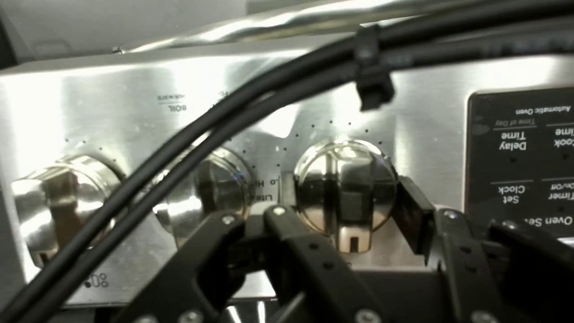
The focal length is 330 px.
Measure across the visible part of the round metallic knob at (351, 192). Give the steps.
True size ≈ 5.0 cm
Endpoints: (304, 153), (384, 221)
Apparent size = √((384 - 304)² + (221 - 153)²) = 105 px
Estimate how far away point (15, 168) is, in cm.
18.0
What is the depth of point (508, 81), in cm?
15.6
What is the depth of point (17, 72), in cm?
16.5
